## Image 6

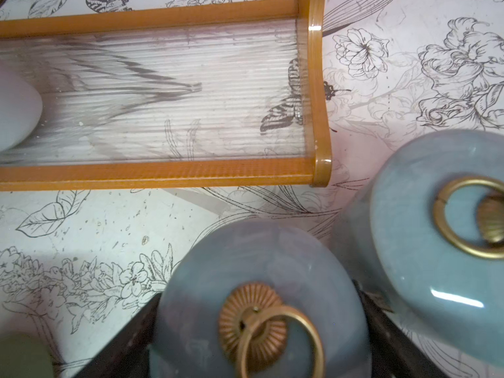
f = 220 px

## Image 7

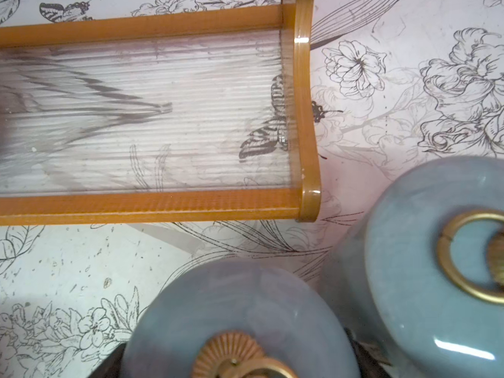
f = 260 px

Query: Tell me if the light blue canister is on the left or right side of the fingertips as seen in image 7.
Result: right
